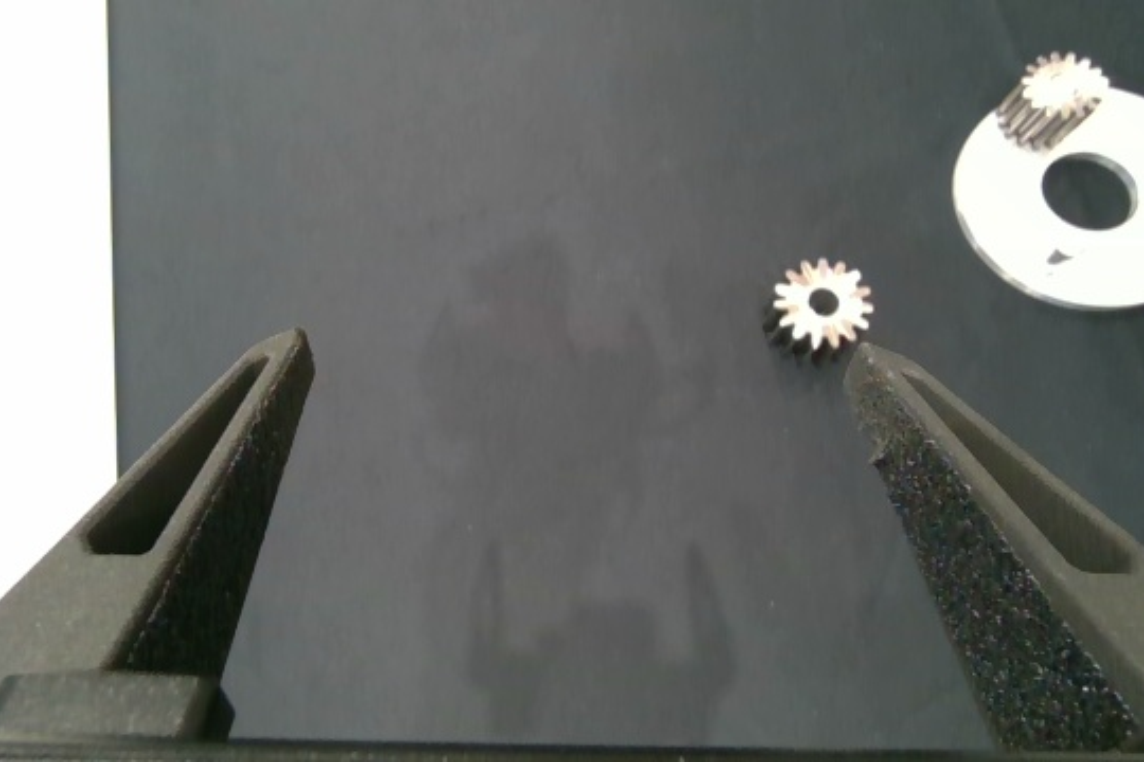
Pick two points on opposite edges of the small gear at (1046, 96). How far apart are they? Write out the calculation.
Real size ≈ 4.0 cm
Edge pixels: (1025, 75), (1076, 126)
Size in the image = √((1076 − 1025)² + (126 − 75)²) = 72 px
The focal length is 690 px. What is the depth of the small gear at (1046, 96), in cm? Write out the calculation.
Depth = focal length × real size / size in the image = 690 × 4.0 / 72 = 38.3 cm
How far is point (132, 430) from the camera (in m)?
0.41
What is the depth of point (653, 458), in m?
0.38
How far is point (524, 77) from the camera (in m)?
0.45
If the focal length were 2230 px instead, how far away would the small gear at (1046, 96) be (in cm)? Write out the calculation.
Depth = focal length × real size / size in the image = 2230 × 4.0 / 72 = 123.9 cm
